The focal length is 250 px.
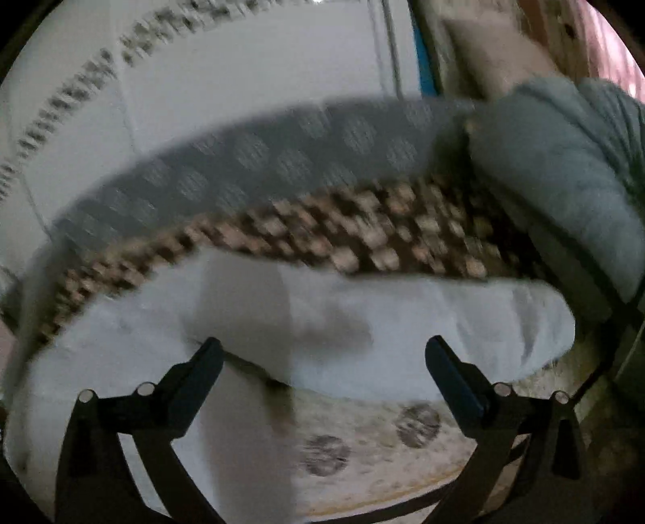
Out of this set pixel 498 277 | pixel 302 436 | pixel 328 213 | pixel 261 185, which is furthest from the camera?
pixel 261 185

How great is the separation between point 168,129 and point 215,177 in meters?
0.40

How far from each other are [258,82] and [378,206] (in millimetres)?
607

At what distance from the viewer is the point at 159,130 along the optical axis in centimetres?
66.1

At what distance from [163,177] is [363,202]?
546mm

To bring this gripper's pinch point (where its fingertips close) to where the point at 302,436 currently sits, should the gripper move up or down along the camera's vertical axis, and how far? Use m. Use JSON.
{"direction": "down", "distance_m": 0.146}

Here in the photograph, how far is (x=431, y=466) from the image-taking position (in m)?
0.17

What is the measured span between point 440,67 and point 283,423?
4.310 ft

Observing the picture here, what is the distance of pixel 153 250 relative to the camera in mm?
548

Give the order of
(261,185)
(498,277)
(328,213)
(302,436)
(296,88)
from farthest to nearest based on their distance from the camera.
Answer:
1. (296,88)
2. (261,185)
3. (328,213)
4. (498,277)
5. (302,436)

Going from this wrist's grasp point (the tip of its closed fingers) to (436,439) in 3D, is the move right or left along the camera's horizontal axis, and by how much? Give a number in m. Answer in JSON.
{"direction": "right", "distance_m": 0.115}

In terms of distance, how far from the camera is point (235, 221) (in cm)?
56.8

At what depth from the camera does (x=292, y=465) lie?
193 mm

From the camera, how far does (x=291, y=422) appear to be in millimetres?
233

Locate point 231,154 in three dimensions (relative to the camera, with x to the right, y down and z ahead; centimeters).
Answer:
(-23.6, -28.6, 55.9)

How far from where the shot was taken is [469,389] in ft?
0.21

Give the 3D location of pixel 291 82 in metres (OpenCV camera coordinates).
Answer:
(-0.109, -0.620, 0.667)

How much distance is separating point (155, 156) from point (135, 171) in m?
0.09

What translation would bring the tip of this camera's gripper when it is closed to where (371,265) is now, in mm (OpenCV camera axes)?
(77, -38, 271)

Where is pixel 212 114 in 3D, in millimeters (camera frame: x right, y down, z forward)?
(-386, -527, 680)

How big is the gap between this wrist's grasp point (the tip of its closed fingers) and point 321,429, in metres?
0.17

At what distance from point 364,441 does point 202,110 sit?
3.188ft

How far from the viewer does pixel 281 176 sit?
0.59 metres

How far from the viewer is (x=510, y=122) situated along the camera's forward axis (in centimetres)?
30.4

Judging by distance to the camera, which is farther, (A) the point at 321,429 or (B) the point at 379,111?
(B) the point at 379,111

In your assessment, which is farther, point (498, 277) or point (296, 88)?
point (296, 88)

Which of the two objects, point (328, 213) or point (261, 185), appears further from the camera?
point (261, 185)
